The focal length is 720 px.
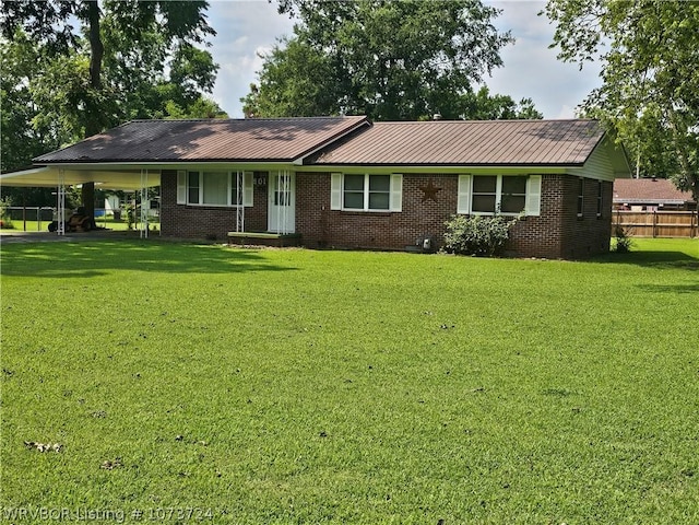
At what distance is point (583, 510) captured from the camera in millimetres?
3775

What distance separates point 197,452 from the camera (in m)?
4.42

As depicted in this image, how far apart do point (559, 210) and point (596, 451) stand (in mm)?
16257

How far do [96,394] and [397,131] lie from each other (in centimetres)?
2106

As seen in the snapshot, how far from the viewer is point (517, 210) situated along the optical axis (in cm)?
2088

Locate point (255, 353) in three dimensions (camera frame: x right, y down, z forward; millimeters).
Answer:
(-920, 888, 7031)

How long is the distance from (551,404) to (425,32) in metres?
43.2

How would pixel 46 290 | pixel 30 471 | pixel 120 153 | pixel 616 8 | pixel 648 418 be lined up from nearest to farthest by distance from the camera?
pixel 30 471, pixel 648 418, pixel 46 290, pixel 616 8, pixel 120 153

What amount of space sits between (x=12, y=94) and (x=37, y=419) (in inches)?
2199

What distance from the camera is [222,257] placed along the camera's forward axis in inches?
707

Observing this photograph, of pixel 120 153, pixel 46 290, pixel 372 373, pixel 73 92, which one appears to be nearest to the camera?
pixel 372 373

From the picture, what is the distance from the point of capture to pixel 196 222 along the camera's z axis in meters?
25.2

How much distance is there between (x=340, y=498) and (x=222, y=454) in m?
0.91

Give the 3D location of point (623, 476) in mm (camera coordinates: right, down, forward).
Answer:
(1593, 1244, 4207)

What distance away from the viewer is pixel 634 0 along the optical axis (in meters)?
14.1

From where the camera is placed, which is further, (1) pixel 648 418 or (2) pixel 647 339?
(2) pixel 647 339

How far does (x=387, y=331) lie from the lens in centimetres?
828

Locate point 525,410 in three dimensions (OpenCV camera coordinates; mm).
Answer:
(1314, 1102, 5379)

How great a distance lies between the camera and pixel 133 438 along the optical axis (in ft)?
15.2

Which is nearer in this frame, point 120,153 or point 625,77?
point 625,77

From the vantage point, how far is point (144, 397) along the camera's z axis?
5477 mm

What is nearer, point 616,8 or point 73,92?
point 616,8

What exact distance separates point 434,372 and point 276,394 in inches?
60.2
